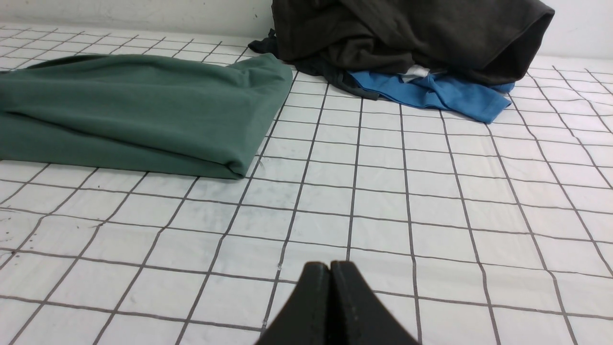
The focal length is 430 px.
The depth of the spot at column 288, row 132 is 48.2 cm.
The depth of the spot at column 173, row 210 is 36.3 cm.
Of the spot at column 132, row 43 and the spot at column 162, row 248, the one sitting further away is the spot at column 132, row 43.
